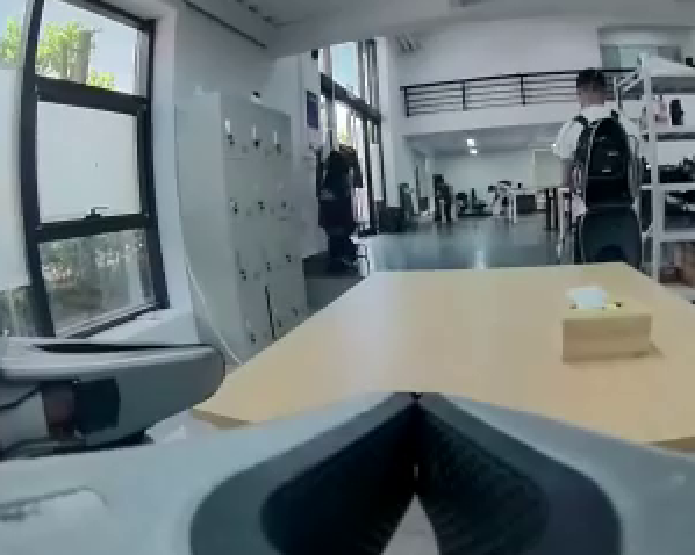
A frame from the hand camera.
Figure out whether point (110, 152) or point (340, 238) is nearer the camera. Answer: point (110, 152)
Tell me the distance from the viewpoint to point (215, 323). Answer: 2.39 m
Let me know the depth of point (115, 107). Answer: 2.04 m
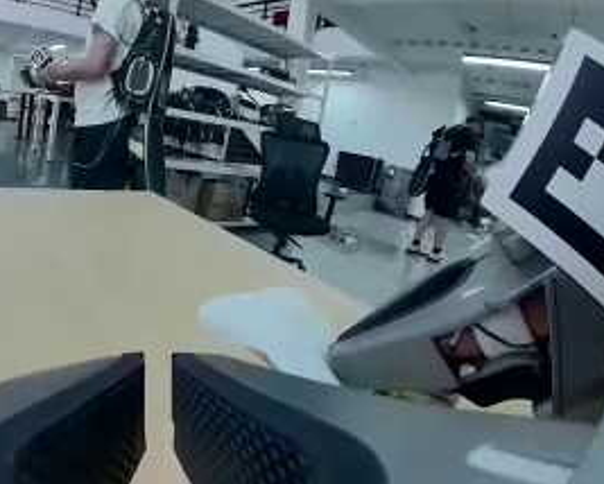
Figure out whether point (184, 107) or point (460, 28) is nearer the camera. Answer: point (184, 107)
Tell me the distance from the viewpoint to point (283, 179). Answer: 2.39 m
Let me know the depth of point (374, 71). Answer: 5.77 m
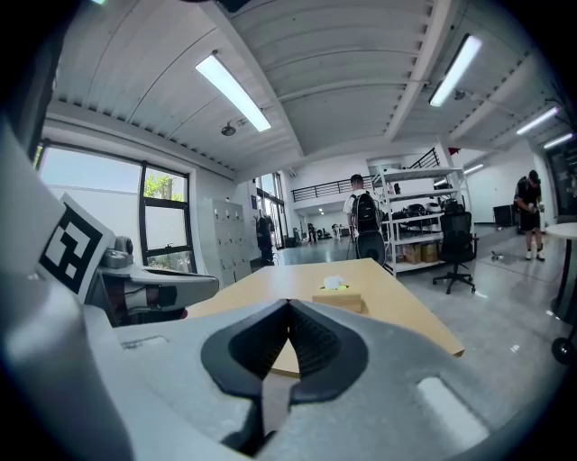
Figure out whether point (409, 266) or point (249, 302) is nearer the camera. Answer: point (249, 302)
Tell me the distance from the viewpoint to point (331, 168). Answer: 4.96 m
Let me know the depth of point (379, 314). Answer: 0.35 m
